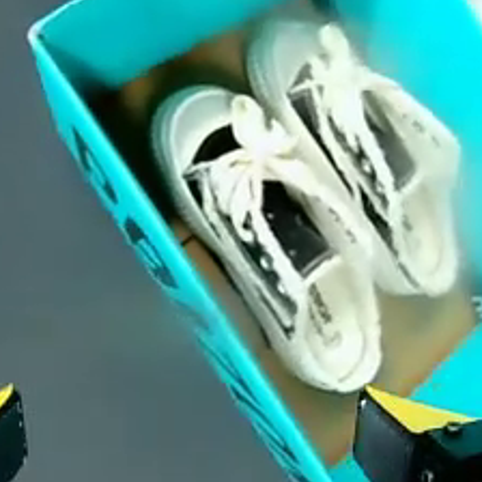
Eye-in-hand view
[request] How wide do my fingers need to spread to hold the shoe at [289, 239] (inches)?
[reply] It's about 3.6in across.
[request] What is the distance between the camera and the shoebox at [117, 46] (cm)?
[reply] I'd estimate 27.8cm.
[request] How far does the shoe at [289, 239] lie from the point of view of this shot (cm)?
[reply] Its depth is about 29.7cm.
